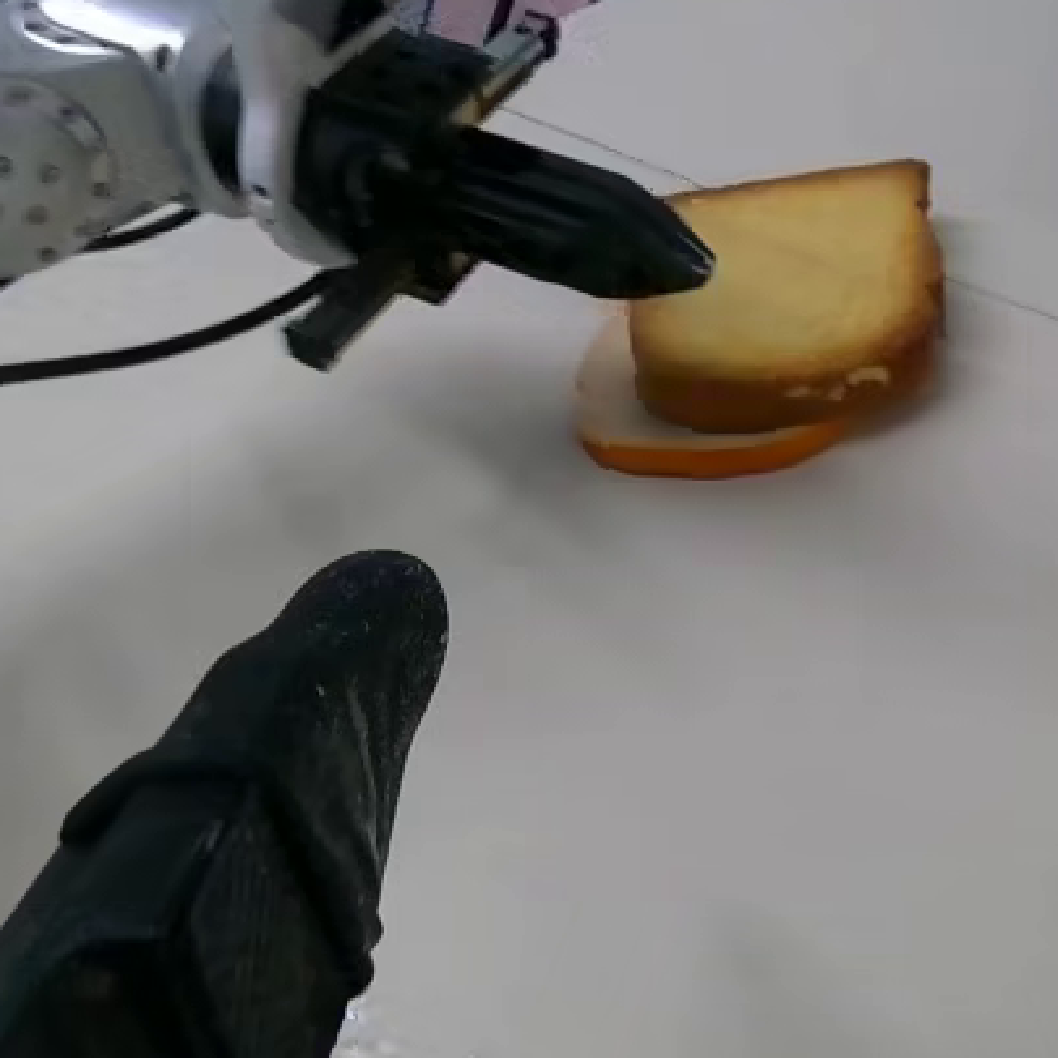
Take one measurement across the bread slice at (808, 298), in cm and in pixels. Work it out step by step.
Physical size ≈ 10.6 cm
Edge pixels: (627, 328), (944, 276)
Size in pixels = √((944 − 627)² + (328 − 276)²) = 321 px
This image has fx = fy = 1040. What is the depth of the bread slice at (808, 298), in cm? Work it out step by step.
Distance = focal length × physical size / size in pixels = 1040 × 10.6 / 321 = 34.3 cm
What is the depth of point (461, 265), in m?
0.276
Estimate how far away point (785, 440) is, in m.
0.320
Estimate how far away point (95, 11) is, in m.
0.268
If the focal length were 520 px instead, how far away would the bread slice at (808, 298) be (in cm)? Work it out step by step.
Distance = focal length × physical size / size in pixels = 520 × 10.6 / 321 = 17.2 cm
